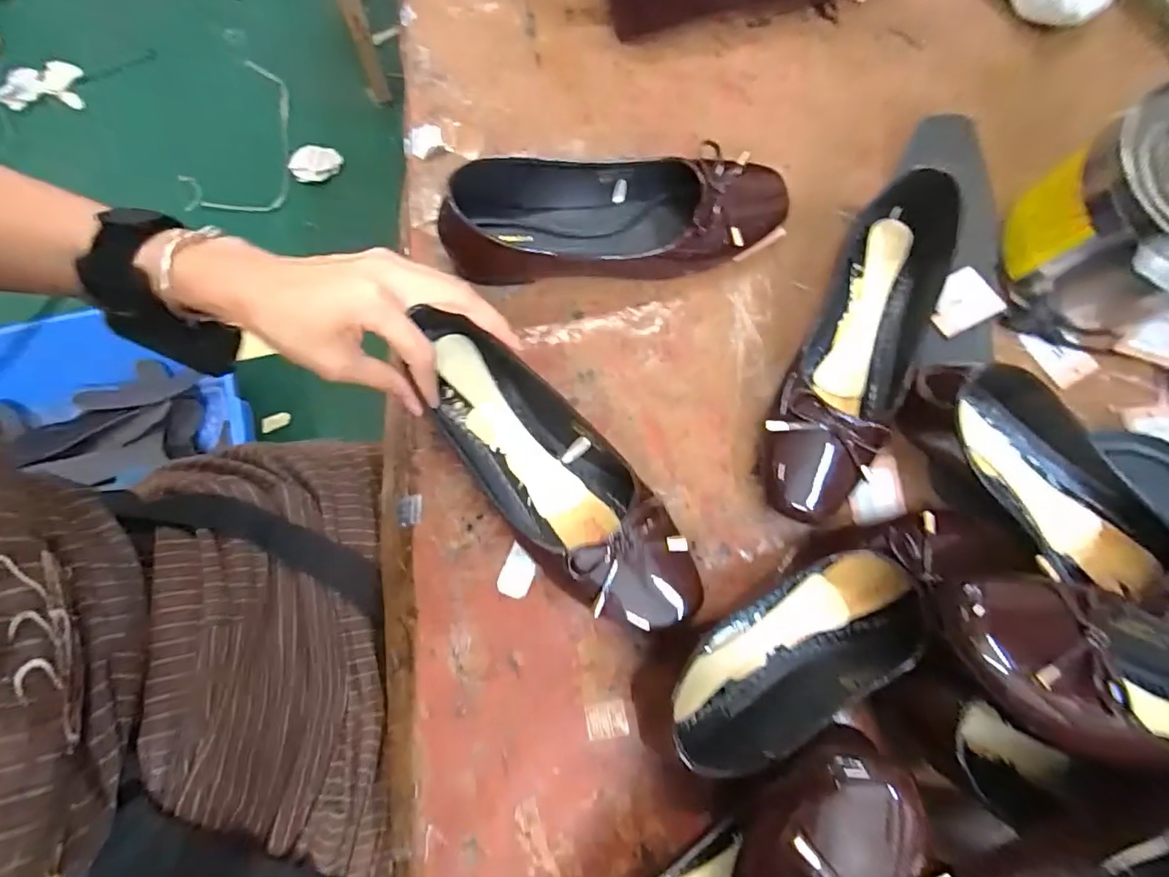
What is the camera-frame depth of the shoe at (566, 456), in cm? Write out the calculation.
Edge pixels: (409, 312), (684, 621)
Physical size across the line of sight ~ 27.4 cm
Size in pixels = sqrt((684 - 409)**2 + (621 - 312)**2) = 414 px
Focal length ~ 530 px
Distance from the camera = focal length * physical size / size in pixels = 530 * 27.4 / 414 = 35.1 cm
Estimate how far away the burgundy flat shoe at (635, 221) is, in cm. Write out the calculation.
Edge pixels: (437, 228), (789, 201)
Physical size across the line of sight ~ 25.9 cm
Size in pixels = sqrt((789 - 437)**2 + (228 - 201)**2) = 353 px
Distance from the camera = focal length * physical size / size in pixels = 530 * 25.9 / 353 = 38.9 cm
